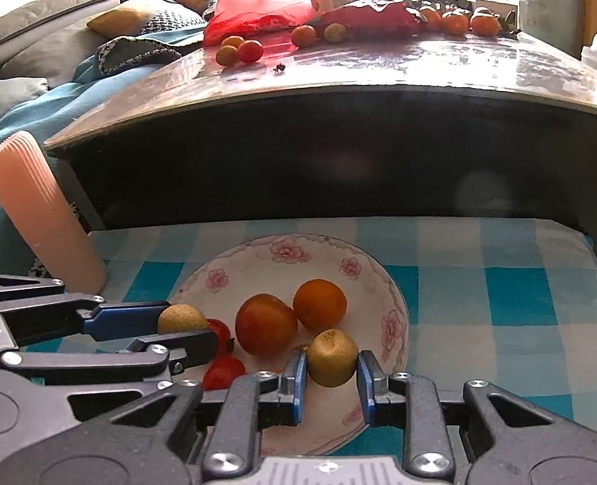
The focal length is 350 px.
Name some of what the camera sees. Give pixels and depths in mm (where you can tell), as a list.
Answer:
- sofa (20,58)
- red-orange fruit (265,324): 217 mm
- brown kiwi (182,318): 169 mm
- pink cylinder (43,214): 254 mm
- dark coffee table (373,91): 224 mm
- white floral plate (373,280): 241 mm

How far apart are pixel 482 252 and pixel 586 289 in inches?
3.90

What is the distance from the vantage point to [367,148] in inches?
10.39

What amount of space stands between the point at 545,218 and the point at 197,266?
0.333 m

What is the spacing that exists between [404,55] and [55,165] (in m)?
0.405

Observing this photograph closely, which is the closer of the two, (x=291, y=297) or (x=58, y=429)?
(x=58, y=429)

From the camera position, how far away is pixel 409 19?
0.345m

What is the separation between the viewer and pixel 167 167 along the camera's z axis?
12.54 inches

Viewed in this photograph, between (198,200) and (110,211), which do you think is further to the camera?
(110,211)

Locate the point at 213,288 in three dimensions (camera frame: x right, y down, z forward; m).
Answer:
(-0.069, 0.036, 0.277)

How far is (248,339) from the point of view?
8.71 inches

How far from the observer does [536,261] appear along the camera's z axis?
24.4 centimetres

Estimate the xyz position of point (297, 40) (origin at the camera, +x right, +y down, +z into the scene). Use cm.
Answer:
(-0.6, -24.9, 38.1)

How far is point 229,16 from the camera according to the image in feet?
1.921

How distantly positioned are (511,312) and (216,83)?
312mm

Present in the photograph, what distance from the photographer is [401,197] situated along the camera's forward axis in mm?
292

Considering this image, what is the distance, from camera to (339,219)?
32.0cm

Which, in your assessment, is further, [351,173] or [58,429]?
[351,173]
